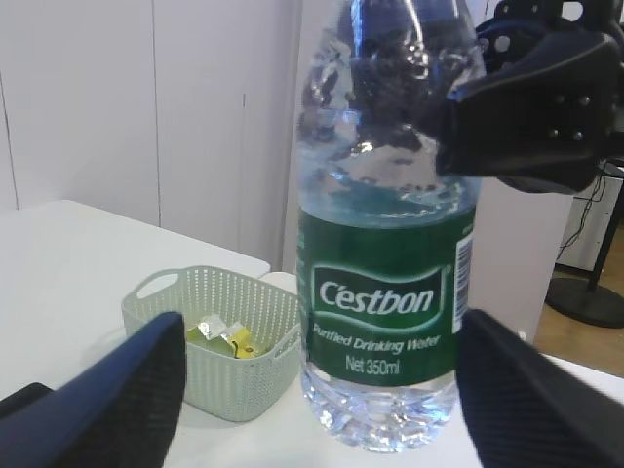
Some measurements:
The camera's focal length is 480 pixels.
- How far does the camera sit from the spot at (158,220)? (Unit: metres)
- 1.46 metres
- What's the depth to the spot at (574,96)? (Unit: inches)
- 6 inches
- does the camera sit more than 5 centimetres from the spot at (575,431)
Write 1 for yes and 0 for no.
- 1
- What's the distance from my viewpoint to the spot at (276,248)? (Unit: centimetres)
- 221 centimetres
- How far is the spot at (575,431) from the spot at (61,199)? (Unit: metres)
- 1.25 metres
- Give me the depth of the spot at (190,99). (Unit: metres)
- 1.46 metres
